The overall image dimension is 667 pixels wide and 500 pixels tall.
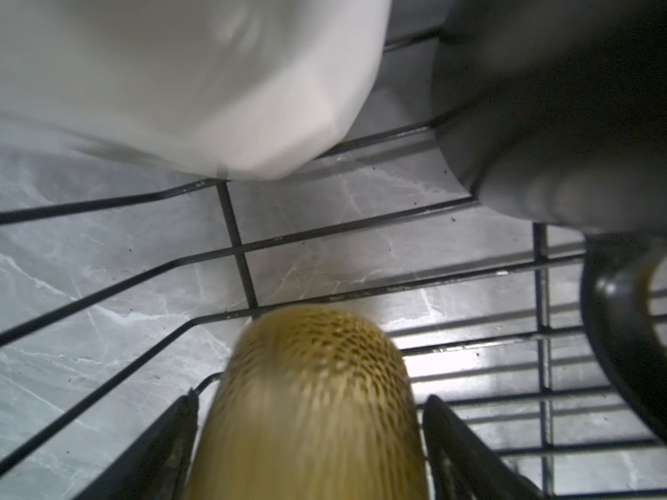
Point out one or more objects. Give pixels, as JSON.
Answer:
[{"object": "rack", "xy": [236, 234]}, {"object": "tumbler", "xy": [308, 442]}]

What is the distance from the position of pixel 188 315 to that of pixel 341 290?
3.14 inches

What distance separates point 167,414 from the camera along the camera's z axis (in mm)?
79

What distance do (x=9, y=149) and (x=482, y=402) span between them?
0.842ft

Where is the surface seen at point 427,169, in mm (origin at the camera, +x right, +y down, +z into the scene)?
(38, -31, 118)

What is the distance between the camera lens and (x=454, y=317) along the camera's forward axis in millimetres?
133

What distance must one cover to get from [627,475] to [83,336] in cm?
29.0

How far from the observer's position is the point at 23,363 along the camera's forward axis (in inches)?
5.82

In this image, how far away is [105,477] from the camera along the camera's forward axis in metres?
0.058

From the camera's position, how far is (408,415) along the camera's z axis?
0.079 metres

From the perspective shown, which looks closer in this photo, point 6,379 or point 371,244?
point 371,244

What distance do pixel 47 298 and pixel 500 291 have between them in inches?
9.00

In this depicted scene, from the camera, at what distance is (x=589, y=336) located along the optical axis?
8.3cm

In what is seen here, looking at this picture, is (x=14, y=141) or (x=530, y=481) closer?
(x=14, y=141)

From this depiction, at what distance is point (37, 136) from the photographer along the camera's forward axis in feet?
0.393

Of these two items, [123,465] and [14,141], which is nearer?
[123,465]

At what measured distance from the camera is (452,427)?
0.078 meters

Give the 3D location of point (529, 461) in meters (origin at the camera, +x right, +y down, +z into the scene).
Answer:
(0.099, 0.101, 0.150)
